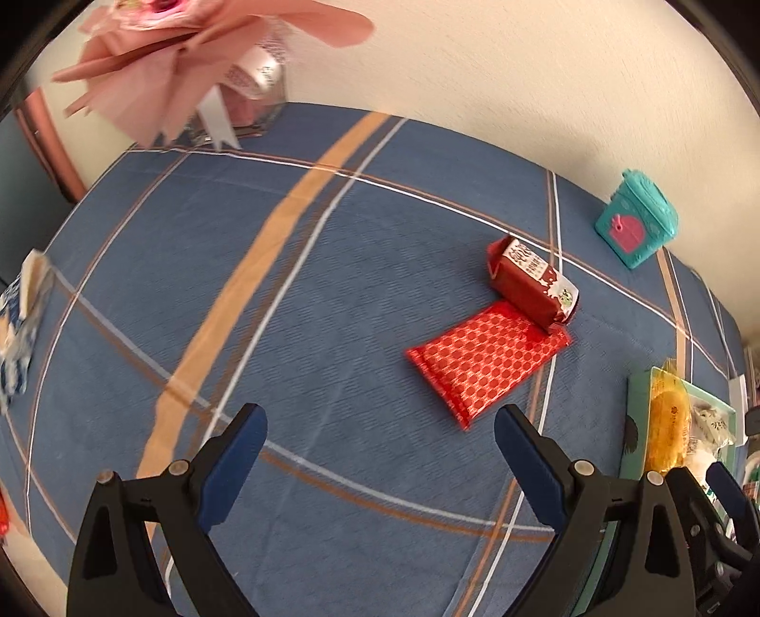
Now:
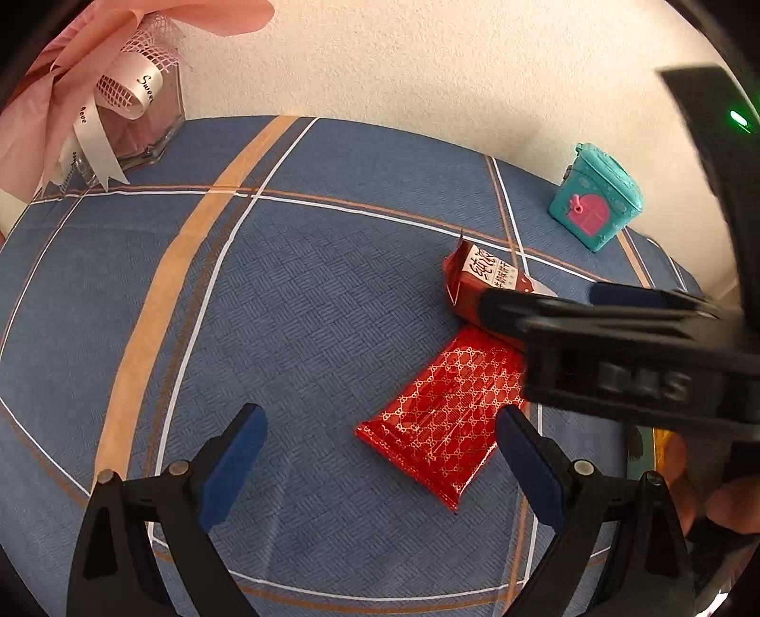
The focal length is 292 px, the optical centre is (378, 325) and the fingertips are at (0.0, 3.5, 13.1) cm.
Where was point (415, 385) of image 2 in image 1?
[454, 330]
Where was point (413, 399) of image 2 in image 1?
[450, 339]
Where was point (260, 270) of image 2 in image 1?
[353, 232]
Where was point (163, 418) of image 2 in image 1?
[258, 324]
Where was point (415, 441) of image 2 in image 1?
[447, 368]
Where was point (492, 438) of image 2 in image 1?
[505, 384]
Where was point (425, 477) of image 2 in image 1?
[450, 397]
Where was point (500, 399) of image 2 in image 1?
[517, 357]
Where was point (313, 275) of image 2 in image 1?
[393, 242]
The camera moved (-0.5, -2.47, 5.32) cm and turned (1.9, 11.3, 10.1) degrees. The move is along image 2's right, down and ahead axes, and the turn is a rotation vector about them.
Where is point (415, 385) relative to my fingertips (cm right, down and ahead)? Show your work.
Match in image 1: (454, 330)
Lens distortion: small
Without the rotation = (454, 330) rotated by (-1.9, -11.3, -10.1) degrees = (396, 331)
Shift in y = 331 − 385 = -54 px
Pixels from centre = 331 − 325 = 6 px
Depth = (focal length × move down − pixels from centre × move ahead) ÷ shift = (292 × (-2.47) − 6 × 5.32) ÷ (-54) = (-721.24 − 31.92) ÷ (-54) = -753.16 ÷ (-54) = 13.9 cm
Right of the camera = (x − centre x) × depth ÷ focal length = (415 − 378) × 13.9 ÷ 292 = 1.8 cm
Down from the camera = (y − centre y) × depth ÷ focal length = (385 − 325) × 13.9 ÷ 292 = 2.9 cm
Offset = (right, down, depth) − fingertips = (1.8, 2.9, 13.9) − (0.0, 3.5, 13.1) = (1.8, -0.6, 0.8) cm
Would closing now pinch that exact spot? maybe
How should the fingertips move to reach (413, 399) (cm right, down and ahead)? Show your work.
Match in image 1: (450, 339)
Lens distortion: small
Without the rotation = (450, 339) rotated by (-1.9, -11.3, -10.1) degrees = (393, 341)
Shift in y = 341 − 399 = -58 px
Pixels from centre = 341 − 325 = 16 px
Depth = (focal length × move down − pixels from centre × move ahead) ÷ shift = (292 × (-2.47) − 16 × 5.32) ÷ (-58) = (-721.24 − 85.12) ÷ (-58) = -806.36 ÷ (-58) = 13.9 cm
Right of the camera = (x − centre x) × depth ÷ focal length = (413 − 378) × 13.9 ÷ 292 = 1.7 cm
Down from the camera = (y − centre y) × depth ÷ focal length = (399 − 325) × 13.9 ÷ 292 = 3.5 cm
Offset = (right, down, depth) − fingertips = (1.7, 3.5, 13.9) − (0.0, 3.5, 13.1) = (1.7, 0.0, 0.8) cm
Would closing now pinch that exact spot? maybe
